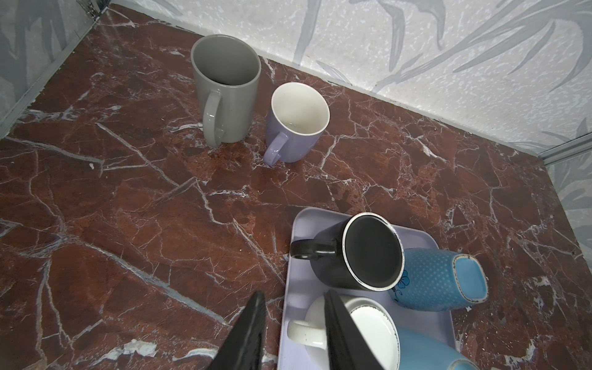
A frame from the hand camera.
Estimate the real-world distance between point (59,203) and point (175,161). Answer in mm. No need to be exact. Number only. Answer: 130
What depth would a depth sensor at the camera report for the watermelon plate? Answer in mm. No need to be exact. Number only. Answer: Watermelon plate not found
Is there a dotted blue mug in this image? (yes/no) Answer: Yes
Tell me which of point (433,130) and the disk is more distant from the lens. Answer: Not in the image
